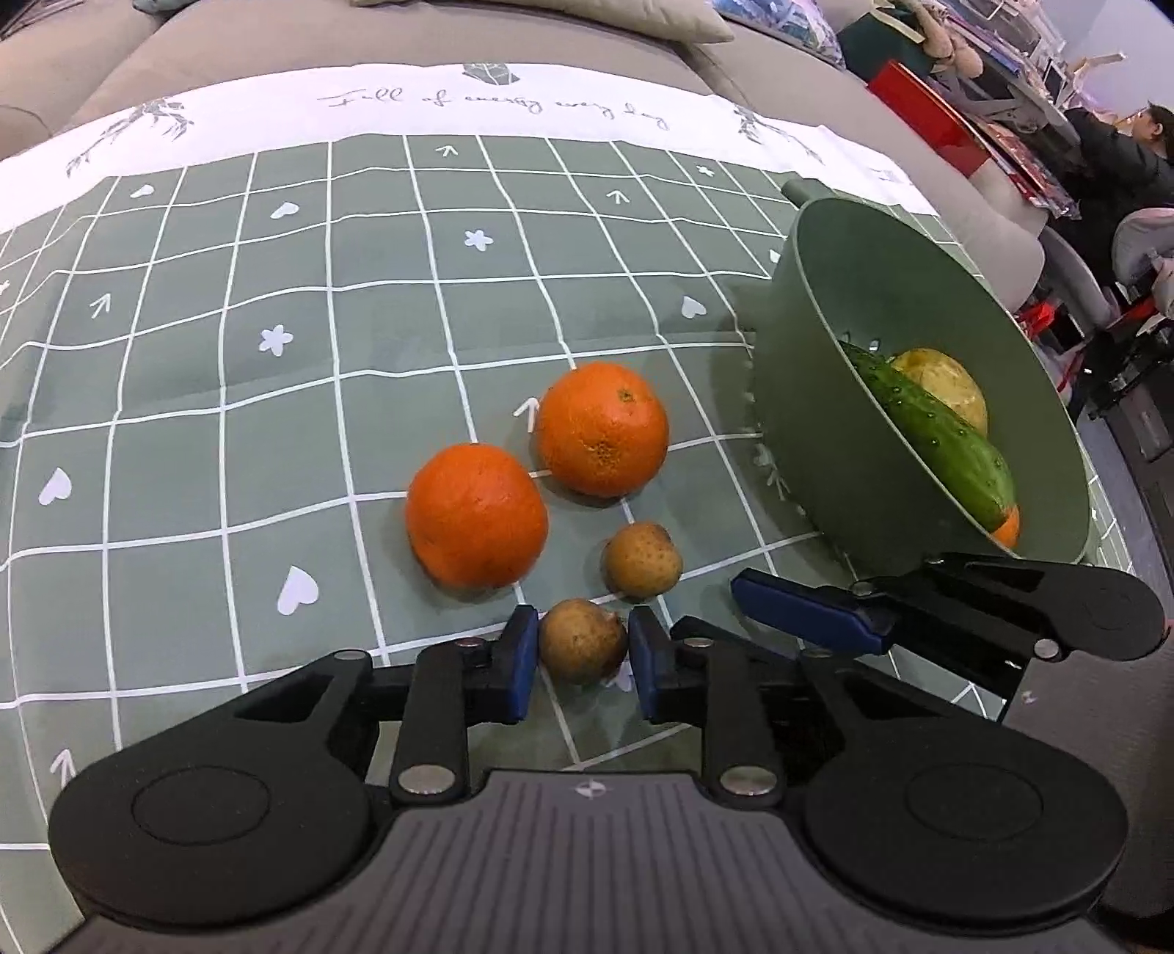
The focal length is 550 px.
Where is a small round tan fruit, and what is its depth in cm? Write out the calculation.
Location: (642, 561)
Edge pixels: (623, 528), (657, 595)
Size in pixels = sqrt((657 - 623)^2 + (595 - 528)^2) = 75 px
Physical size: about 2.4 cm
Distance from the camera = focal length * physical size / size in pixels = 550 * 2.4 / 75 = 17.6 cm
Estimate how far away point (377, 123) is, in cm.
27.2
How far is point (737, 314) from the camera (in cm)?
26.5
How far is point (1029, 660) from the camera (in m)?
0.098
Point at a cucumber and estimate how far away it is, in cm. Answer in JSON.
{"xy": [972, 468], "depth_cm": 13.9}
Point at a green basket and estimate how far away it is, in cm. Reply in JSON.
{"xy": [858, 276], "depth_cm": 25.4}
